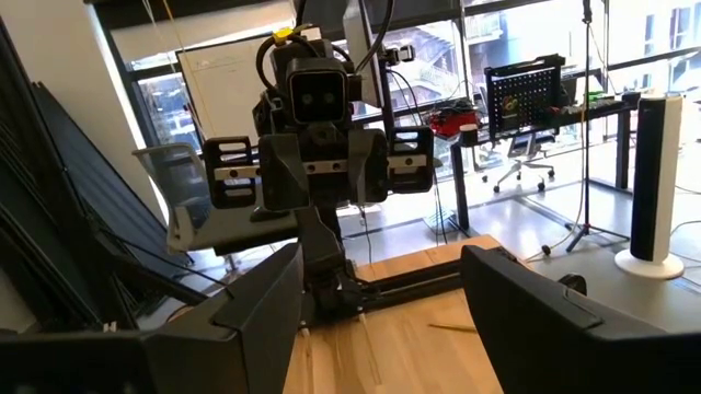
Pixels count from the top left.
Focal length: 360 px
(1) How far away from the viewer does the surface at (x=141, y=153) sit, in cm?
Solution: 204.3 cm.
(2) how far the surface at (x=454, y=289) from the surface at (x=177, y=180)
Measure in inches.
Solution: roughly 79.9 in
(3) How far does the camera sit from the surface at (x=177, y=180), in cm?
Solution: Roughly 221.2 cm from the viewpoint.
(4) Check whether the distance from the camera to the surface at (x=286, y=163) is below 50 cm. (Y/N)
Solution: Y.
